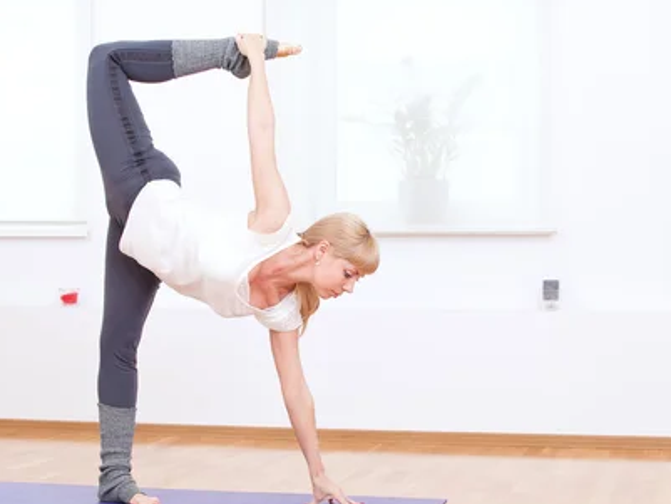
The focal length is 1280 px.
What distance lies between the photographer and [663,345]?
5.07 meters

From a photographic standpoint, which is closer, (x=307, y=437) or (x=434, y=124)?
(x=307, y=437)

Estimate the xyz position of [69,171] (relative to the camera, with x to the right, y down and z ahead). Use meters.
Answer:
(-1.23, -0.37, 5.90)

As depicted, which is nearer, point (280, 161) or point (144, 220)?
point (144, 220)

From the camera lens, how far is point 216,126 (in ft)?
18.6

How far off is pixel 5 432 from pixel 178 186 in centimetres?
247

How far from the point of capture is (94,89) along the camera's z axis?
3.61 meters

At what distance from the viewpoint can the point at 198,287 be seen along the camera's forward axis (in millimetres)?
3460

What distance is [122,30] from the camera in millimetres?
5750

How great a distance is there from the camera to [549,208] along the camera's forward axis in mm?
5356

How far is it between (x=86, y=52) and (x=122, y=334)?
2.49 metres

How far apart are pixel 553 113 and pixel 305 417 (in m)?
2.37

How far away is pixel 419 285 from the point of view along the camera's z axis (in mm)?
5512

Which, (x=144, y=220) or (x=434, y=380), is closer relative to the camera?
(x=144, y=220)

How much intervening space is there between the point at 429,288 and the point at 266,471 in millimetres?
1361

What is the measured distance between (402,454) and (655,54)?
6.43ft

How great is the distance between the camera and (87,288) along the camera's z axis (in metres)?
5.89

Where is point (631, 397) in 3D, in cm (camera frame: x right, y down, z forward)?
(119, 58, 509)

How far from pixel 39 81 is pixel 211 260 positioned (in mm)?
2909

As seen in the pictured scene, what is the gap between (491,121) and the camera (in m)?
5.43

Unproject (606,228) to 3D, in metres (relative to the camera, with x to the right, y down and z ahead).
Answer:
(1.13, -0.10, 5.32)
